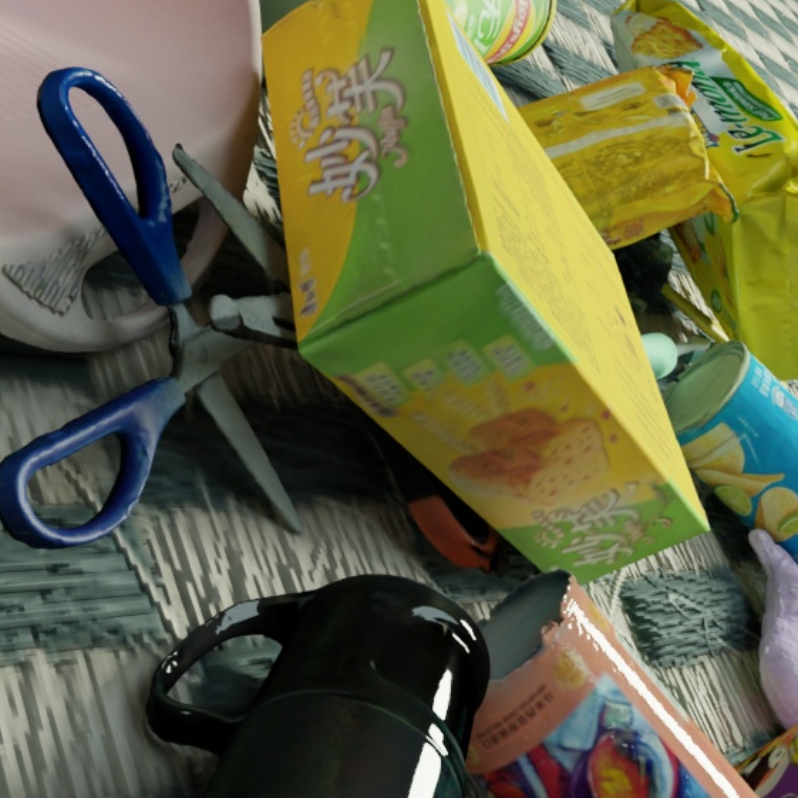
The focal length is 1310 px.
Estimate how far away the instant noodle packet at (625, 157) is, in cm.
69.6
